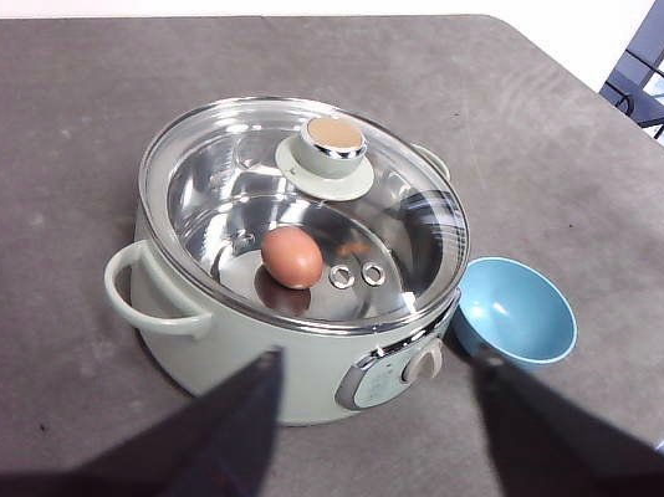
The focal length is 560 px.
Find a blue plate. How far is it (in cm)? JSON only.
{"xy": [517, 313], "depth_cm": 55.9}
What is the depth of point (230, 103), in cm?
45.4
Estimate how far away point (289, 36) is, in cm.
86.2
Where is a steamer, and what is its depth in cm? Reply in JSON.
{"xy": [240, 348], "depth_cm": 35.0}
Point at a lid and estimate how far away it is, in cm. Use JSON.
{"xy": [383, 218], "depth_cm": 52.0}
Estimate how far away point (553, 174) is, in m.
0.812
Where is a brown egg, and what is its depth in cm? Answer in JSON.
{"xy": [292, 256], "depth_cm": 44.6}
